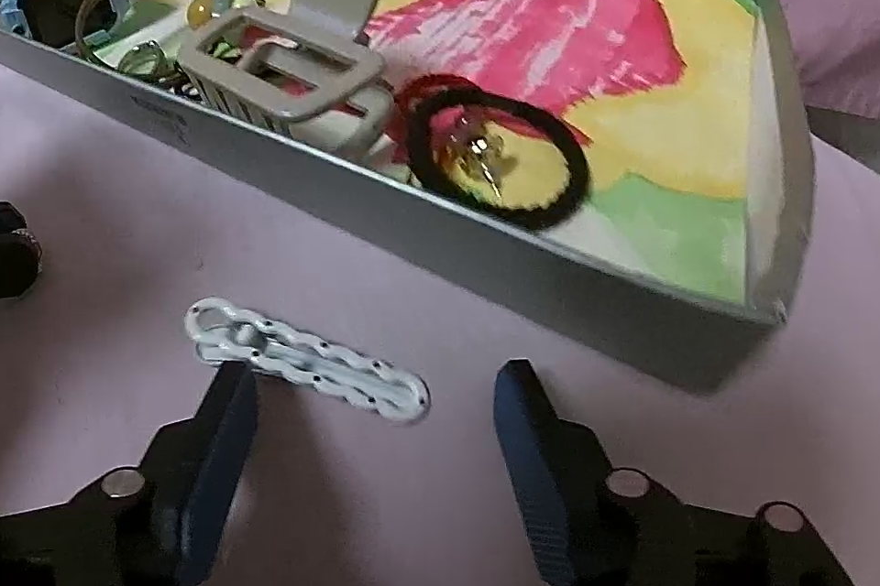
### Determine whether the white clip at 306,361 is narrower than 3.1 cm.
yes

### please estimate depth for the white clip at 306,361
about 127 mm

